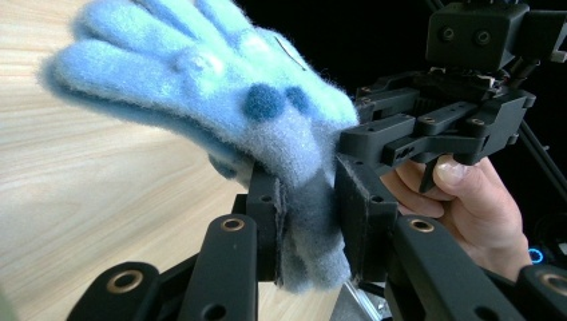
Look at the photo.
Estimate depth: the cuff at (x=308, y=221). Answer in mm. roughly 88 millimetres
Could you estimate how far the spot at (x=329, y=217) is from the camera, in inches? roughly 3.6 inches
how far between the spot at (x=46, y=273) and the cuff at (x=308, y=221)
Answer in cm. roughly 17.8 centimetres
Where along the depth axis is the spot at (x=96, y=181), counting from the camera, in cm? roughly 21.9 centimetres
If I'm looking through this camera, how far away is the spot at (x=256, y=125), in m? roughly 0.083 metres
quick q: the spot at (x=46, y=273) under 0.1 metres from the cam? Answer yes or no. no
